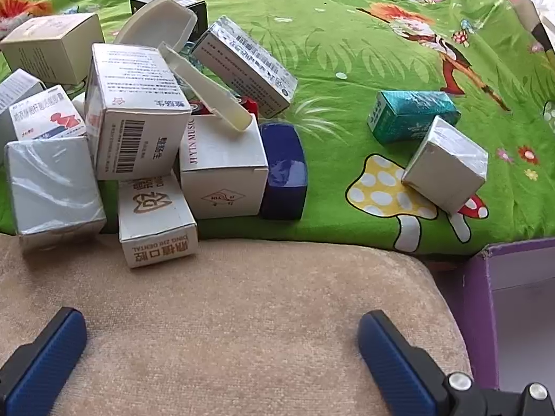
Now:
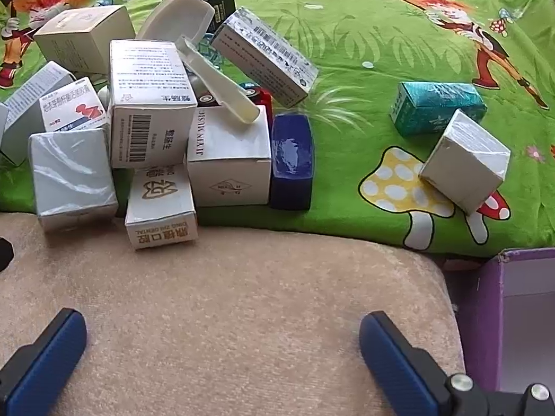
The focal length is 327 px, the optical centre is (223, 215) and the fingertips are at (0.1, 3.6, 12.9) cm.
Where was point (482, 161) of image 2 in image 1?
[466, 164]
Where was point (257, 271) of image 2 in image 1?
[267, 280]
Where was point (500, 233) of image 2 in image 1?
[481, 231]
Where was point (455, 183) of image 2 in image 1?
[438, 186]
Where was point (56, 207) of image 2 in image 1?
[40, 224]
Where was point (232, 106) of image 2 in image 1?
[223, 114]
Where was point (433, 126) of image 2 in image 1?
[411, 133]
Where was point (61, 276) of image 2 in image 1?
[53, 305]
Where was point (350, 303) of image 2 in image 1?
[361, 305]
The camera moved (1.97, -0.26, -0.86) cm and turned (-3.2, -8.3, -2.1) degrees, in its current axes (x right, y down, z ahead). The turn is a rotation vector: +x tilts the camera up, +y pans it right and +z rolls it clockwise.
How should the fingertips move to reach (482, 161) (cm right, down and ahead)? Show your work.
Match in image 1: (466, 164)
Lens distortion: noticeable, but triangulation still works here
Corrected for the turn = (466, 164) rotated by (3.2, 8.3, 2.1) degrees = (555, 148)
Disparity in x = 555 - 482 = 73 px
Pixels from centre = 555 - 223 = 332 px
Depth = (focal length * move right - pixels from centre * move ahead) / disparity = (327 * 1.97 - 332 * (-0.86)) / 73 = (644.19 - (-285.52)) / 73 = 929.71 / 73 = 12.7 cm
Right of the camera ≈ 13.4 cm
Down from the camera ≈ -2.8 cm
From the fingertips = (right, down, depth) - fingertips = (13.4, -2.8, 12.7) - (0.1, 3.6, 12.9) = (13.3, -6.4, -0.2) cm
Is that point where the fingertips would close? no
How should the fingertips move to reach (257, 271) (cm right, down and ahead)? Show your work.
Match in image 1: (267, 280)
Lens distortion: small
Corrected for the turn = (267, 280) rotated by (3.2, 8.3, 2.1) degrees = (314, 265)
Disparity in x = 314 - 257 = 57 px
Pixels from centre = 314 - 223 = 91 px
Depth = (focal length * move right - pixels from centre * move ahead) / disparity = (327 * 1.97 - 91 * (-0.86)) / 57 = (644.19 - (-78.26)) / 57 = 722.45 / 57 = 12.7 cm
Right of the camera = (x - centre x) * depth / focal length = (257 - 223) * 12.7 / 327 = 1.3 cm
Down from the camera = (y - centre y) * depth / focal length = (271 - 215) * 12.7 / 327 = 2.2 cm
From the fingertips = (right, down, depth) - fingertips = (1.3, 2.2, 12.7) - (0.1, 3.6, 12.9) = (1.2, -1.4, -0.2) cm
Is that point where the fingertips would close? maybe
